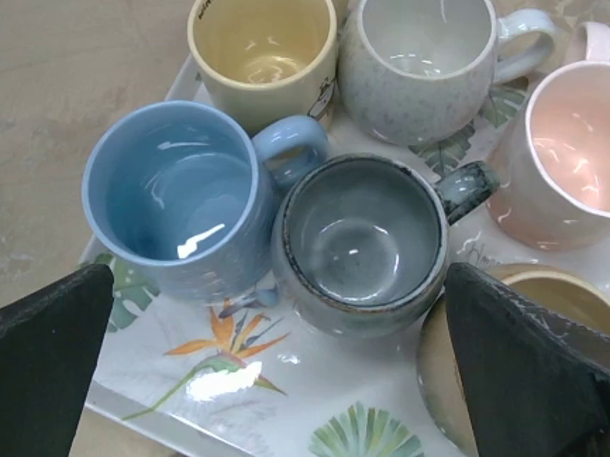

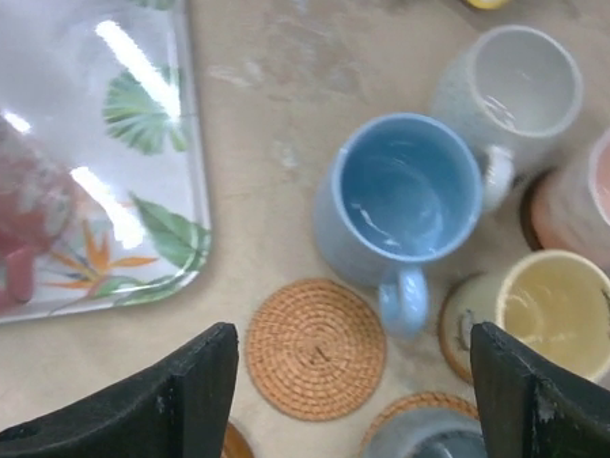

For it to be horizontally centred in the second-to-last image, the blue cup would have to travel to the right.
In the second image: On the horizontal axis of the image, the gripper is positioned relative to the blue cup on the left.
